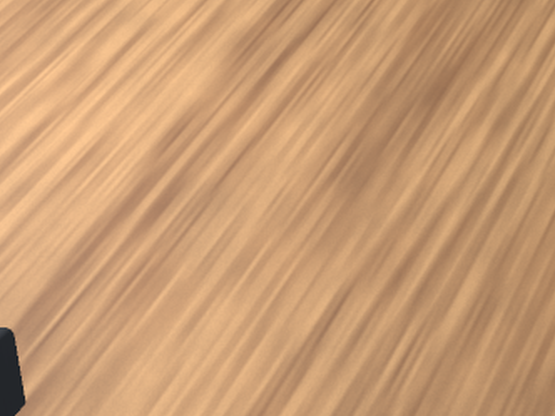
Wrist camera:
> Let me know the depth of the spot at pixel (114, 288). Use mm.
228 millimeters from the camera.
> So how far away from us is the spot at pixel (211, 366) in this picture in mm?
Depth: 214 millimeters.
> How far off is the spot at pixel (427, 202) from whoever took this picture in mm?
About 232 millimeters from the camera.
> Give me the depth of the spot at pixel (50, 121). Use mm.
I'd estimate 259 millimeters.
